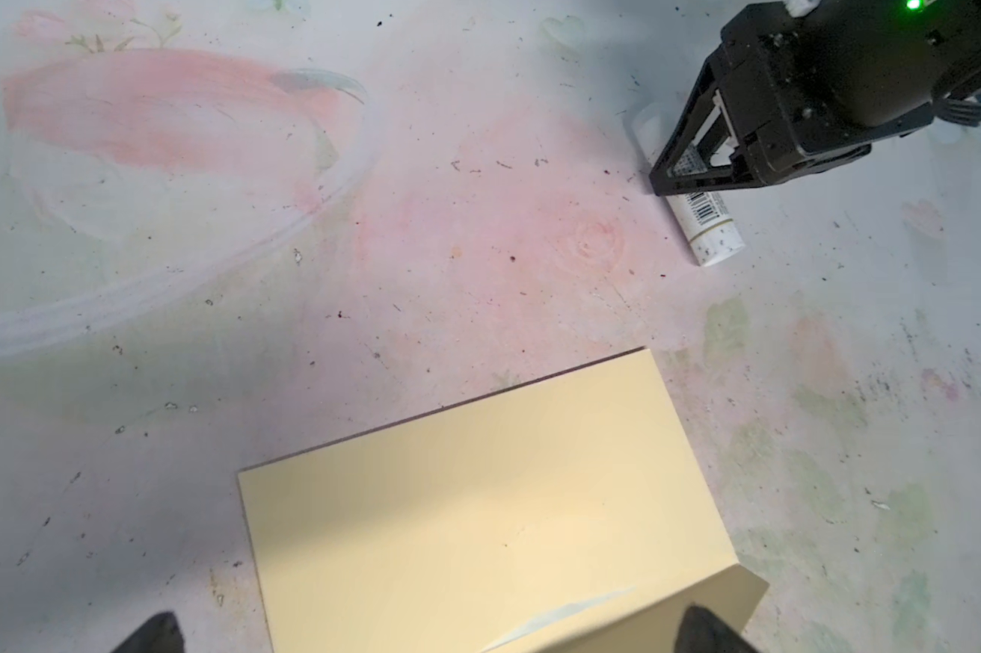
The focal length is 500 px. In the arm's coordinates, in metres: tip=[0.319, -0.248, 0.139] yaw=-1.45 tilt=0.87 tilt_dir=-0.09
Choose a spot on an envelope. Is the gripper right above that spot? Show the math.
Envelope: at (489, 534)
Where the gripper would land: (345, 591)
Gap right in the picture ≈ 0.065 m
Gap up in the picture ≈ 0.020 m
Picture right, in the arm's axes = (cos(yaw), sin(yaw)) = (cos(-1.45), sin(-1.45)) = (0.121, -0.993)
Picture up, in the arm's axes = (-sin(yaw), cos(yaw)) = (0.993, 0.121)
Move = gap right * picture right + gap up * picture up = 0.065 * (0.121, -0.993) + 0.020 * (0.993, 0.121) = (0.028, -0.062) m
Goal = tip + move = (0.319, -0.248) + (0.028, -0.062) = (0.347, -0.310) m
Length of the move = sqrt(0.028^2 + (-0.062)^2) = 0.068 m
Lined up (within 0.02 m)? 0.068 >= 0.02, so no
